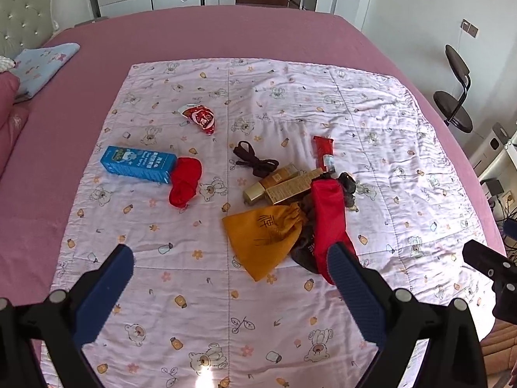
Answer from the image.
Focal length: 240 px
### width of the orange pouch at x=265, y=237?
12.5 cm

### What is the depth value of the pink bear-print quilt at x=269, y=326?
32.2 cm

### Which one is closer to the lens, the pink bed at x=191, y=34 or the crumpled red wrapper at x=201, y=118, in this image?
the crumpled red wrapper

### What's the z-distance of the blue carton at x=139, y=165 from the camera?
46.0 cm

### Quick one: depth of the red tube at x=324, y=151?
50.8 cm

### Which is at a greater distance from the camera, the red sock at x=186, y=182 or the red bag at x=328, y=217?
the red sock

